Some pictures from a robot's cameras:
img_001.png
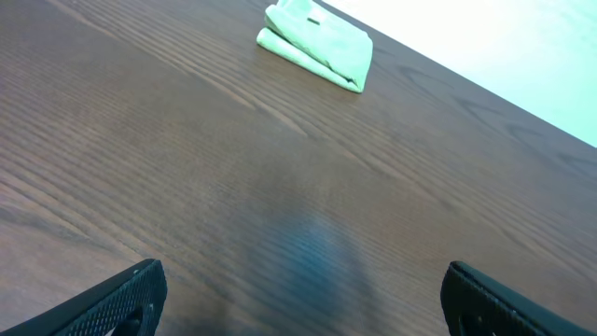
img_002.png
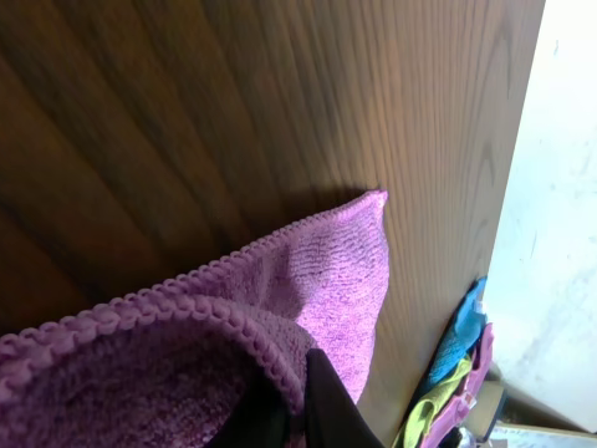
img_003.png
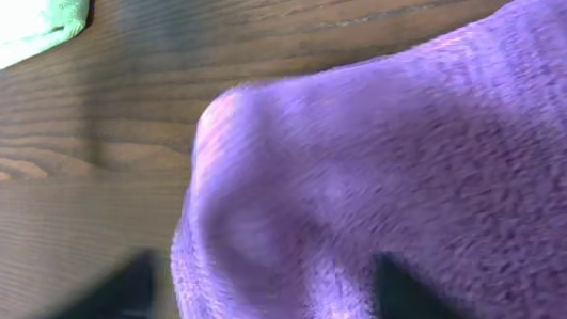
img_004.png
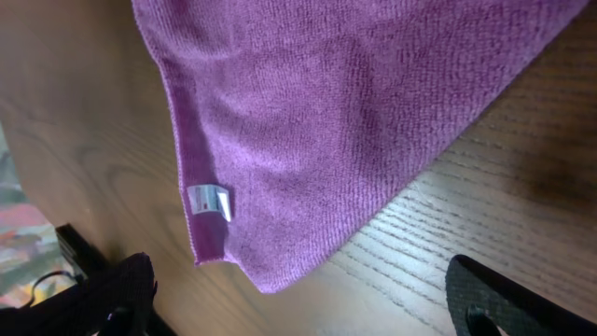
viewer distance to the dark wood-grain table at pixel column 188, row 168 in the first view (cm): 24.9
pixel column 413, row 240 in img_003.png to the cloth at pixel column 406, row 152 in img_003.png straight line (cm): 3.4
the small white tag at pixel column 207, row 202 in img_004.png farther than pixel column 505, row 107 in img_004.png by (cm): 10.6
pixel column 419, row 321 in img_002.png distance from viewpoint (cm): 35.0
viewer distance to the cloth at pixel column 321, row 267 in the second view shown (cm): 13.1
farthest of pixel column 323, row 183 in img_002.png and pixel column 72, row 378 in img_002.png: pixel column 323, row 183 in img_002.png
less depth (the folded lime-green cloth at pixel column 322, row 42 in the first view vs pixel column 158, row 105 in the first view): pixel column 158, row 105 in the first view
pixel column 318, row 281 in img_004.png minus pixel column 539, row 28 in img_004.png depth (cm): 9.5
